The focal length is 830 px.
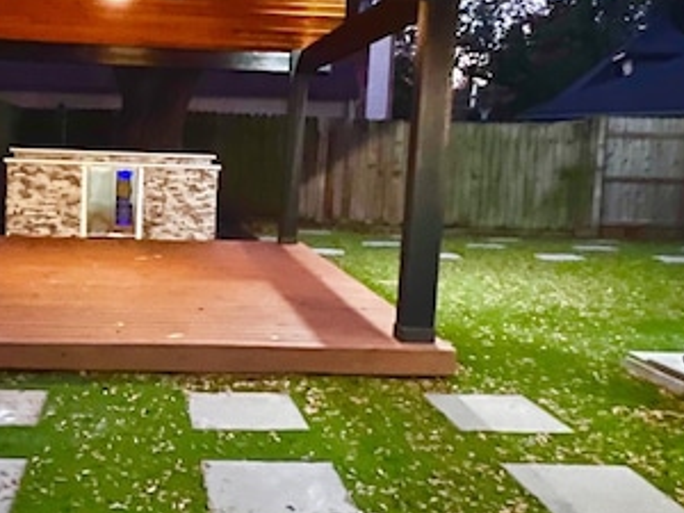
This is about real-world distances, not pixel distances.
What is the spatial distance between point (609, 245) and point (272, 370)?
7.96 m

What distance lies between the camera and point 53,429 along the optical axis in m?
3.37

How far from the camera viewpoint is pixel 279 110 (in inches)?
606

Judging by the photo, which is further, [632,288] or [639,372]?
[632,288]

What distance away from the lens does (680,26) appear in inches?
178

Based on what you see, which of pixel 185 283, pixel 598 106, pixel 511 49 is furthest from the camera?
pixel 511 49

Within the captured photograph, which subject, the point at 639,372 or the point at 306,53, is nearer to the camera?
the point at 639,372

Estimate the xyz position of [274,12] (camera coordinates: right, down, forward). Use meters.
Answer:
(-0.60, -2.18, 7.29)

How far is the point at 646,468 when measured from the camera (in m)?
3.59

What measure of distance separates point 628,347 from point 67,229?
5.30 meters

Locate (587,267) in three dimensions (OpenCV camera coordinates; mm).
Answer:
(2498, 94, 9215)

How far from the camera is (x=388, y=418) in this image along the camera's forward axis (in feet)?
12.8

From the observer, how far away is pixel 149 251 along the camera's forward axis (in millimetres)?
7570

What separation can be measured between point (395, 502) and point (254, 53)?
264 inches

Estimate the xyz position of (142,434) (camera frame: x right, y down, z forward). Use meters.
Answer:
(-0.83, 0.74, 3.42)

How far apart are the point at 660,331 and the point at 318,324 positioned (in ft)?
8.66

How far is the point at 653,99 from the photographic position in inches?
702

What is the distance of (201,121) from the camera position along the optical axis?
11.4 meters

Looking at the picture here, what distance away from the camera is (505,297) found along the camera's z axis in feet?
23.7

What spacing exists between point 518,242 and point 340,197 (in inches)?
94.9

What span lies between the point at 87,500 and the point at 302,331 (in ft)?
7.21

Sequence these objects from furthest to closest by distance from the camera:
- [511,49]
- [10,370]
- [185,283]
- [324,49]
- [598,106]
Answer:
[511,49] → [598,106] → [324,49] → [185,283] → [10,370]

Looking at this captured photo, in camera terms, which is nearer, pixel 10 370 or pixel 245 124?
pixel 10 370
